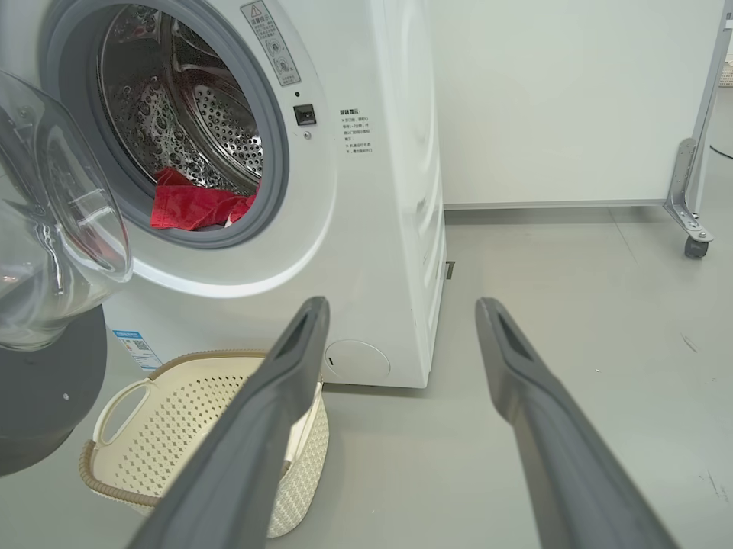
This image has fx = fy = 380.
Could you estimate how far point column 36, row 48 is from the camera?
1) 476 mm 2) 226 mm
1) 476 mm
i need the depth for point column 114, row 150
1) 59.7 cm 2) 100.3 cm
1) 59.7 cm
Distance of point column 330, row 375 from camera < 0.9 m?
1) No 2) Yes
2) Yes
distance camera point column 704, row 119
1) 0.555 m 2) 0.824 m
2) 0.824 m
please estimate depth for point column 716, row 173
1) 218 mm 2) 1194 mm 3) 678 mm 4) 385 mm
2) 1194 mm
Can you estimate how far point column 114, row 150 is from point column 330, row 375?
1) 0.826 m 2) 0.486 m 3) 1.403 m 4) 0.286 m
2) 0.486 m
